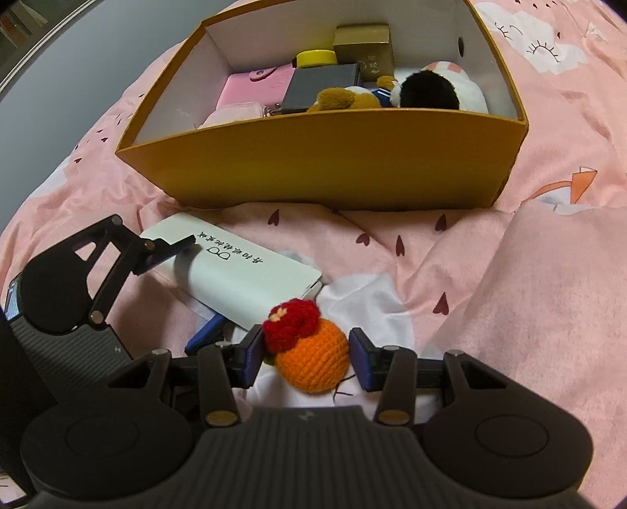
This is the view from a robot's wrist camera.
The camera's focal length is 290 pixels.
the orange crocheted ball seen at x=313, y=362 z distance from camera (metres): 0.125
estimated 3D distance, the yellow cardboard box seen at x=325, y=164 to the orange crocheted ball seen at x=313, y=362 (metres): 0.123
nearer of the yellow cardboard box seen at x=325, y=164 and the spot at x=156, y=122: yellow cardboard box seen at x=325, y=164
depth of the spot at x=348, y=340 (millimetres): 137
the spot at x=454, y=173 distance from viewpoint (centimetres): 16.1
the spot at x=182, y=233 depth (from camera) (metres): 0.233
